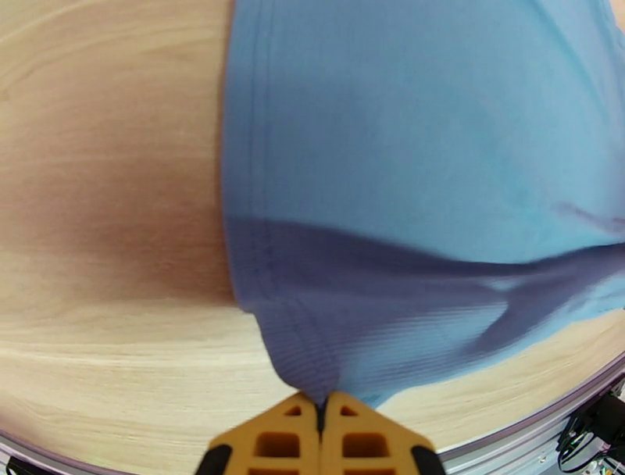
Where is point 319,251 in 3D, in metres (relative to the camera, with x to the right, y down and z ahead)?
(0.001, 0.003, 0.139)

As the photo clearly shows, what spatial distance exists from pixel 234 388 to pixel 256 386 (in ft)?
0.036

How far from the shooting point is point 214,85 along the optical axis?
0.117m

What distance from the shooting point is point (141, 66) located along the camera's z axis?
107 mm

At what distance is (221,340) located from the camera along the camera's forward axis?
0.140 meters

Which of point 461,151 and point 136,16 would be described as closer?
point 136,16

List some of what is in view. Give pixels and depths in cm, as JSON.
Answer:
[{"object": "ribbed hem", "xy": [308, 367], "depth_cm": 10.0}]

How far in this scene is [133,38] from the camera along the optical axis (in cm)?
10.3

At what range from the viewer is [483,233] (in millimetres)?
158

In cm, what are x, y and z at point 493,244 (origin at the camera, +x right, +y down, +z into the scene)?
(9.7, 0.0, 16.1)

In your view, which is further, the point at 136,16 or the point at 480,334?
the point at 480,334

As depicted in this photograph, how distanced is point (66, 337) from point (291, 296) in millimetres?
120

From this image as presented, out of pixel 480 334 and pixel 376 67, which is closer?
pixel 376 67

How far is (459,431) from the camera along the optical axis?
0.638 ft

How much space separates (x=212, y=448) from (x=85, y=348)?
11.4cm

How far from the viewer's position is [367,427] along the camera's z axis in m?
0.070

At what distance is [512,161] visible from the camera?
0.505 feet

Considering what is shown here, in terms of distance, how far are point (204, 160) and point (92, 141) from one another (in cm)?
5.4
